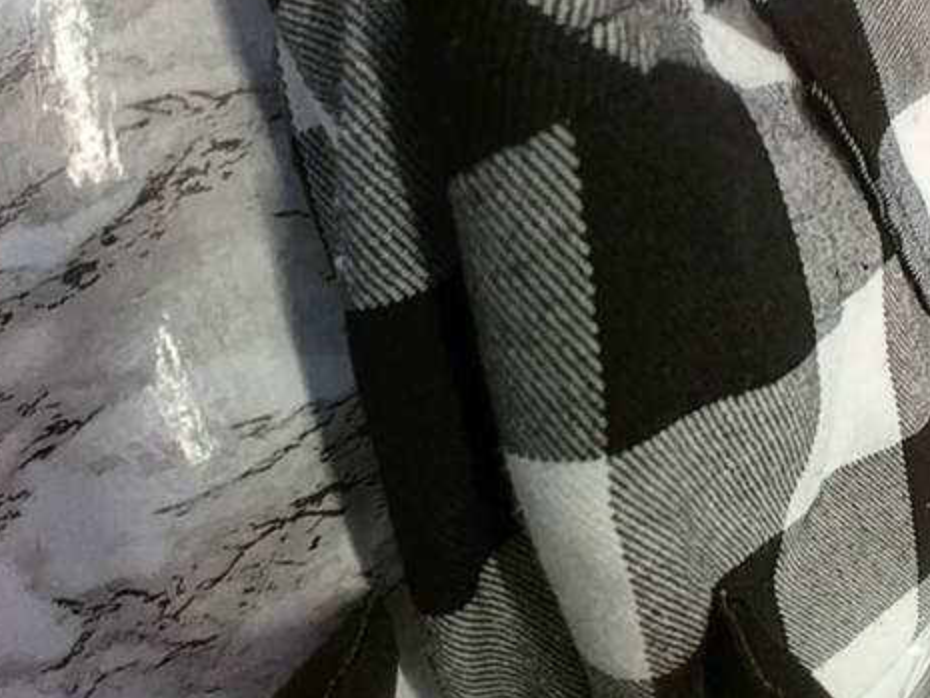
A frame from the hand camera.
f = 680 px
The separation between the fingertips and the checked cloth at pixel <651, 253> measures 6.4cm.
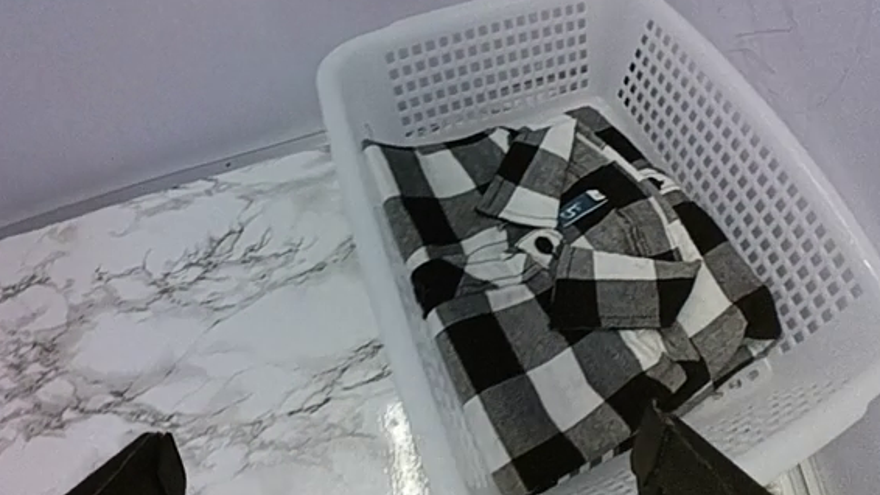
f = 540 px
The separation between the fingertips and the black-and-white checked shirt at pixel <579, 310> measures 23.0cm.
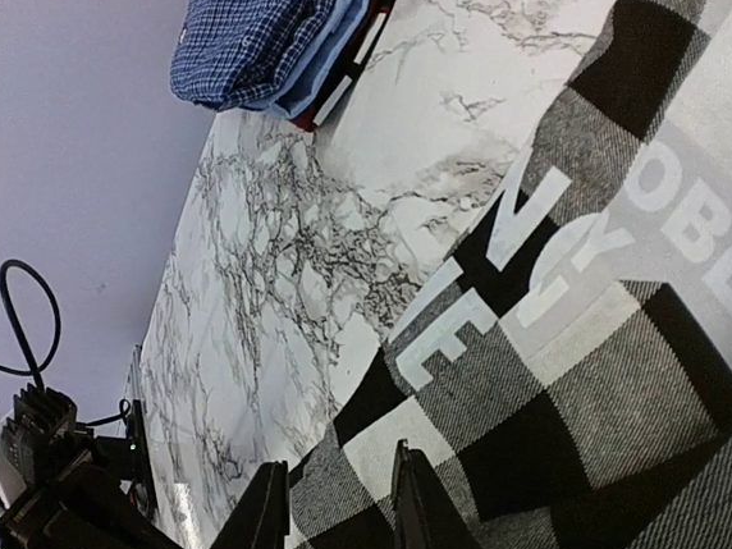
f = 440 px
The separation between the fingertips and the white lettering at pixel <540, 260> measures 8.0cm.
